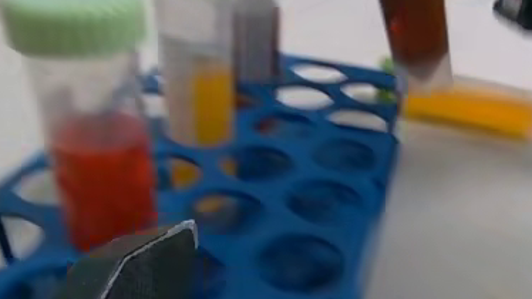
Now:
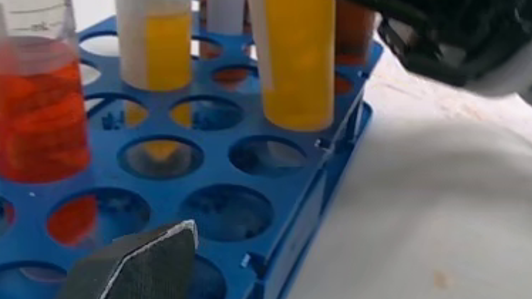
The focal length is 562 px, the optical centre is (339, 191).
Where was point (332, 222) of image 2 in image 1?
[384, 257]
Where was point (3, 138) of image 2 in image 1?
[80, 213]
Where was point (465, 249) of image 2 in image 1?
[518, 271]
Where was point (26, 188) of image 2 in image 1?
hidden
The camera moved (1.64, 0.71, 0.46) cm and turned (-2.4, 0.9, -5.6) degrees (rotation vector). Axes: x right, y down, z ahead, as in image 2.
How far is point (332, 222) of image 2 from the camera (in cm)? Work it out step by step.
Match in image 1: (384, 257)
Lens distortion: small
Corrected for the turn = (384, 257) rotated by (2.4, -0.9, 5.6) degrees = (369, 237)
Parallax in x = 369 - 332 = 37 px
Pixels from centre = 369 - 339 = 30 px
Depth = (focal length × move right - pixels from centre × move ahead) / parallax = (562 × 1.64 - 30 × 0.46) / 37 = (921.68 - 13.8) / 37 = 907.88 / 37 = 24.5 cm
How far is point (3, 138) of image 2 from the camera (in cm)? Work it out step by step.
Match in image 1: (80, 213)
Lens distortion: small
Corrected for the turn = (80, 213) rotated by (2.4, -0.9, 5.6) degrees = (69, 164)
Parallax in x = 69 - 3 = 66 px
Pixels from centre = 69 - 339 = -270 px
Depth = (focal length × move right - pixels from centre × move ahead) / parallax = (562 × 1.64 - (-270) × 0.46) / 66 = (921.68 - (-124.2)) / 66 = 1045.88 / 66 = 15.8 cm
